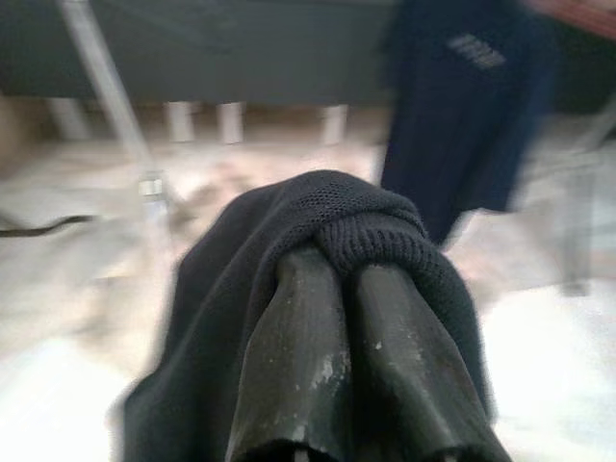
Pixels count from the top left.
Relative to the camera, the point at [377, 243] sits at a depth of 0.077 m.
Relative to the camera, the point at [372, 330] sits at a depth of 0.062 m.
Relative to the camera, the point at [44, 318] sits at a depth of 0.890 m.
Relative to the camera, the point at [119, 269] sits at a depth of 0.998 m.
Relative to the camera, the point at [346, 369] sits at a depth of 0.060 m.
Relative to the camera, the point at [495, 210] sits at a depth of 0.724 m.
